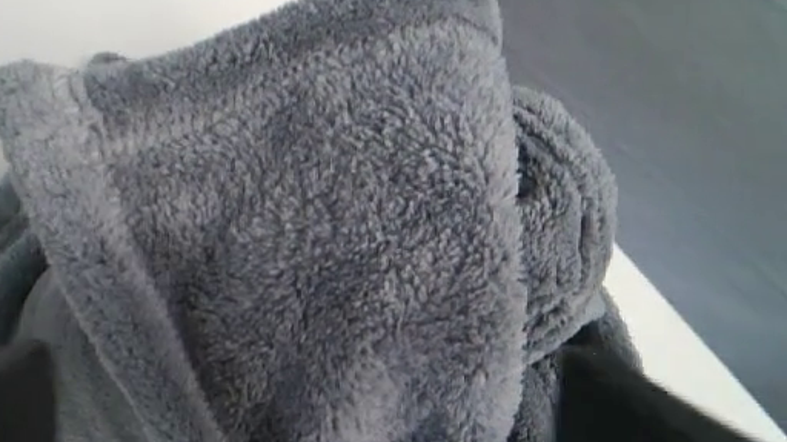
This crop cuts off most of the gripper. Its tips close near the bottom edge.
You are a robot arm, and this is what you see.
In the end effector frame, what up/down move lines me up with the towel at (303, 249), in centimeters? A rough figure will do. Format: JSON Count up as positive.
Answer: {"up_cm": 1}
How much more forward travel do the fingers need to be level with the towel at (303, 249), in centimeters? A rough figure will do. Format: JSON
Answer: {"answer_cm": 6}
